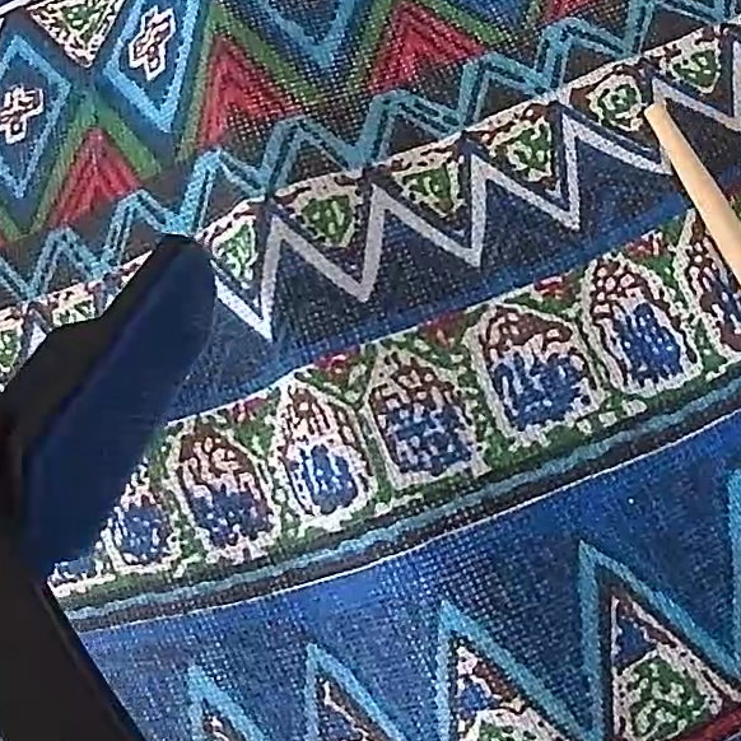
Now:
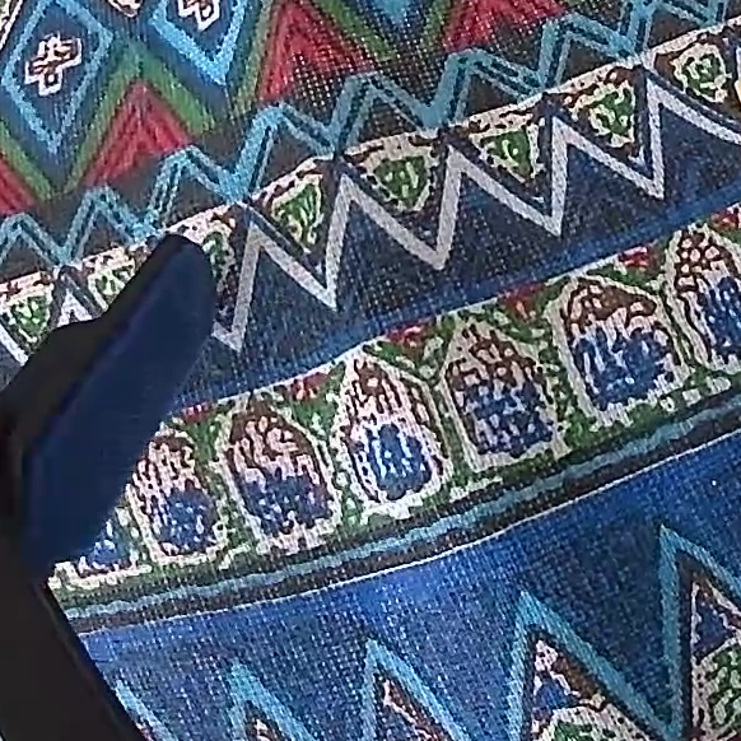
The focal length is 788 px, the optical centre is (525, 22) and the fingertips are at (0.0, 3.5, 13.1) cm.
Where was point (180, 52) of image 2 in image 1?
[130, 102]
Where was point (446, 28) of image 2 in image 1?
[372, 71]
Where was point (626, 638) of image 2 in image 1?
[544, 648]
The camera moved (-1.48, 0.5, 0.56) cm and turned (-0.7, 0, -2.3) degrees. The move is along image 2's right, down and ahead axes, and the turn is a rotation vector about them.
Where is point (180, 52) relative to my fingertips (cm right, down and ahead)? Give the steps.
Same point in image 1: (130, 102)
Lens distortion: too large to triangulate
Depth by eye ≈ 13.8 cm
Right of the camera ≈ -6.5 cm
Down from the camera ≈ 0.6 cm
Offset = (right, down, depth) - fingertips = (-6.5, 0.6, 13.8) - (0.0, 3.5, 13.1) = (-6.5, -2.9, 0.7) cm
Would closing now pinch that exact spot? no
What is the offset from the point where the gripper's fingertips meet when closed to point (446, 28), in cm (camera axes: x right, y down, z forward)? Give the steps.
Same point in image 1: (372, 71)
Lens distortion: small
Corrected for the turn = (372, 71) rotated by (0.7, 0, 2.3) degrees = (370, 55)
Parallax in x = 370 - 446 = -76 px
Pixels from centre = 370 - 525 = -155 px
Depth = (focal length × move right - pixels from centre × move ahead) / parallax = (788 × (-1.48) - (-155) × 0.56) / (-76) = (-1166.24 - (-86.8)) / (-76) = -1079.44 / (-76) = 14.2 cm
Right of the camera = (x - centre x) × depth / focal length = (446 - 525) × 14.2 / 788 = -1.4 cm
Down from the camera = (y - centre y) × depth / focal length = (28 - 22) × 14.2 / 788 = 0.1 cm
Offset = (right, down, depth) - fingertips = (-1.4, 0.1, 14.2) - (0.0, 3.5, 13.1) = (-1.4, -3.4, 1.1) cm
Would closing now pinch that exact spot? no
